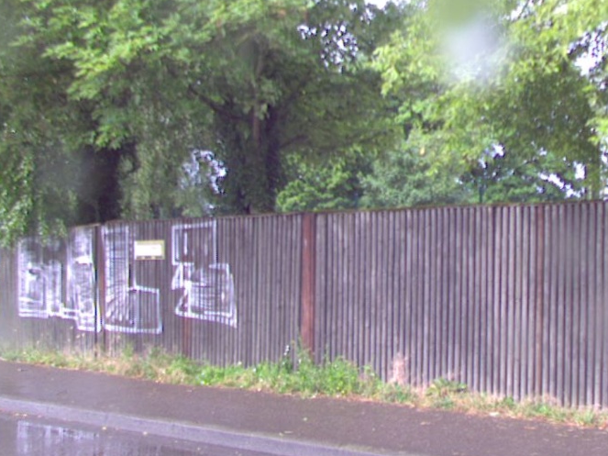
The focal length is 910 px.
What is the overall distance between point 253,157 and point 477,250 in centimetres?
411

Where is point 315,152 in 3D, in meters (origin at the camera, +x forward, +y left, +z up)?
(16.91, -0.24, 1.34)

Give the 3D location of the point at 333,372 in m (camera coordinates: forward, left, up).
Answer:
(10.19, -0.35, -1.58)

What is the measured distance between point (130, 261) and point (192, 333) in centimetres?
158

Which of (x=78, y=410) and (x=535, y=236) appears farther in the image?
(x=78, y=410)

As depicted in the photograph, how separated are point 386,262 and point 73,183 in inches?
320

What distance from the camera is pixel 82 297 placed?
13946mm

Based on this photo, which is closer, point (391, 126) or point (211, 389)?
point (211, 389)

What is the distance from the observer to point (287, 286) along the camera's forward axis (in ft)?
36.8

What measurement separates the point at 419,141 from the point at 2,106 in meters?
6.42

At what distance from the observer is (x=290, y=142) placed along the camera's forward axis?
47.5 feet

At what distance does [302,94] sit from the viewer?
12769 millimetres

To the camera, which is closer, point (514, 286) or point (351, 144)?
point (514, 286)

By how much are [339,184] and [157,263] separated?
109 feet

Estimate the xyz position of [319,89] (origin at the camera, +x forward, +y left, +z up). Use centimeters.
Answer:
(1291, -25, 189)

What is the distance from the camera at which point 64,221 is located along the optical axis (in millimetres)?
17004

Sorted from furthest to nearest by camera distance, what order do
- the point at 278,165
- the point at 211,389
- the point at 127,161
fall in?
1. the point at 127,161
2. the point at 278,165
3. the point at 211,389

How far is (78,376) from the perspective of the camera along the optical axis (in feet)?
41.5

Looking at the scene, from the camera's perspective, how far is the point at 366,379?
1018cm

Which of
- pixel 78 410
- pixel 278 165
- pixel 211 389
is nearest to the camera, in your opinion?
pixel 211 389

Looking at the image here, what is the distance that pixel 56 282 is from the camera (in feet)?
47.4

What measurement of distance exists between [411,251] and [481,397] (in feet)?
5.75

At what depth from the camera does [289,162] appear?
518 inches
